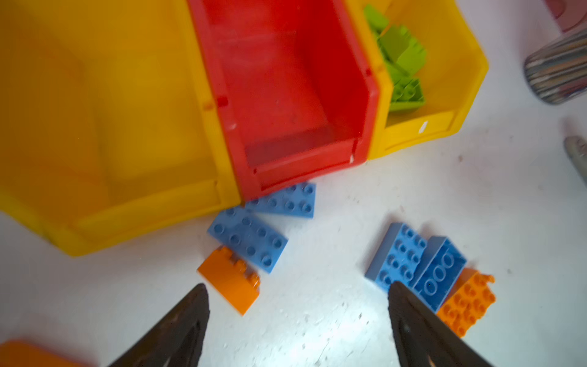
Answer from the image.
Please verify whether the lens is less than 0.14 metres from the surface at column 473, row 191.

No

Is it the case that the surface at column 513, row 203 lies farther from the camera than the surface at column 76, row 22?

Yes

What depth would a depth sensor at the camera report for the surface at column 61, row 85 (m)? Just the number.

0.163

With the surface at column 153, row 271 as zero, what's the depth of the surface at column 516, row 56 (m)? Just the number.

0.143

i need the depth for the surface at column 216, row 195
In m, please. Just the number.

0.162

